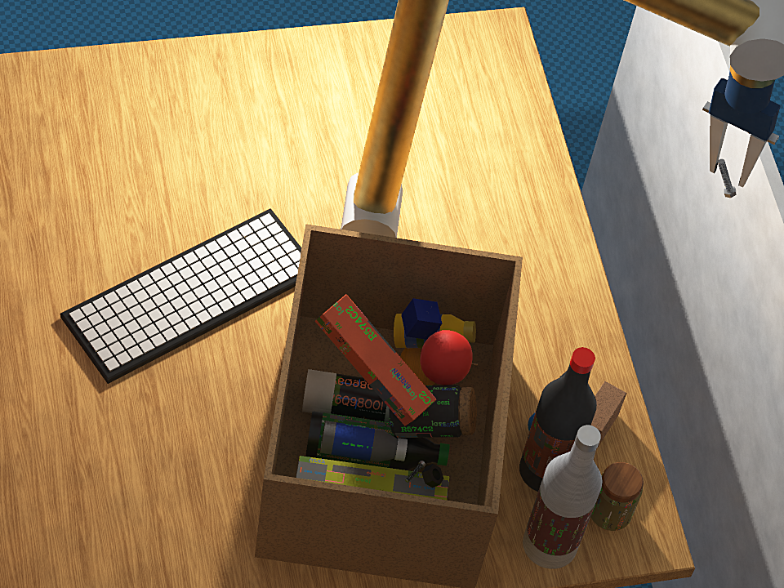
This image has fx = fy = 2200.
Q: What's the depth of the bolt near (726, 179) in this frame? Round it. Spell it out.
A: Two hundred ninety-seven centimetres
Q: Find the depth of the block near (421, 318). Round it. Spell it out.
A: Three hundred one centimetres
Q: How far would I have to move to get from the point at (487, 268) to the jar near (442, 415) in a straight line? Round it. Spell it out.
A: Twenty-two centimetres
